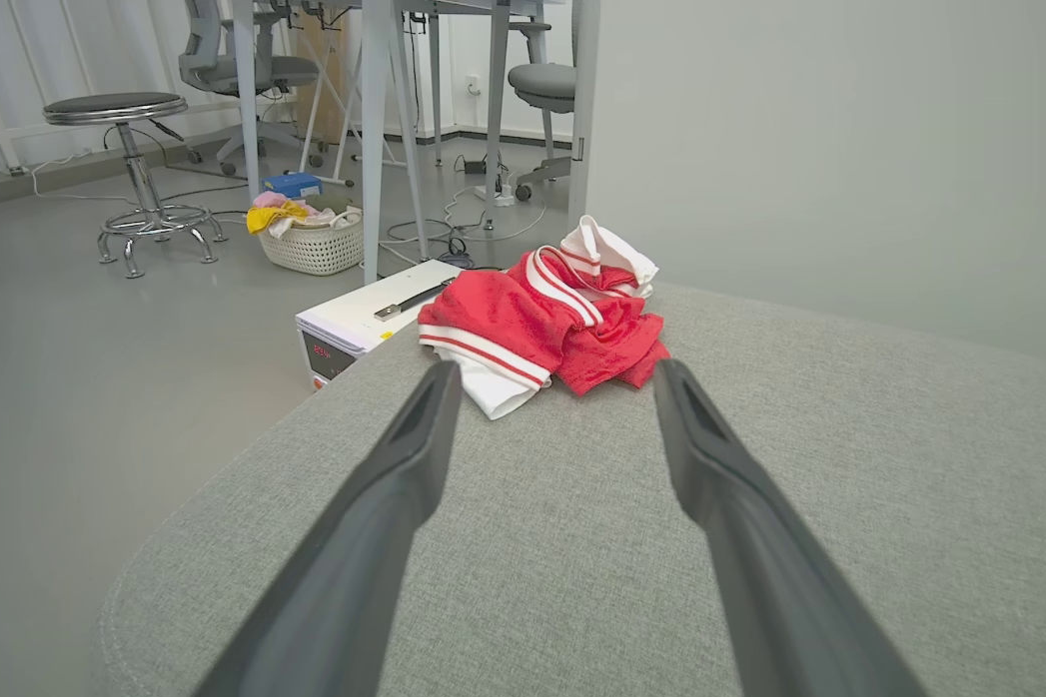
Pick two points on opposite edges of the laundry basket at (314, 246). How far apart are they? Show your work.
Physical span ≈ 13.3 cm
Edge pixels: (310, 227), (322, 275)
Apparent span = √((322 − 310)² + (275 − 227)²) = 49 px
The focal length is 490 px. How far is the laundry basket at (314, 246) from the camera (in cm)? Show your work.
Depth = focal length × physical span ÷ apparent span = 490 × 13.3 ÷ 49 = 133.0 cm
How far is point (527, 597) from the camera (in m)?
0.228
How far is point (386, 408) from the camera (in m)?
0.342
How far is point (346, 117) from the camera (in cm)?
225.2
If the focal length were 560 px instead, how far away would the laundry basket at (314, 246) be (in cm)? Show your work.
Depth = focal length × physical span ÷ apparent span = 560 × 13.3 ÷ 49 = 152.0 cm
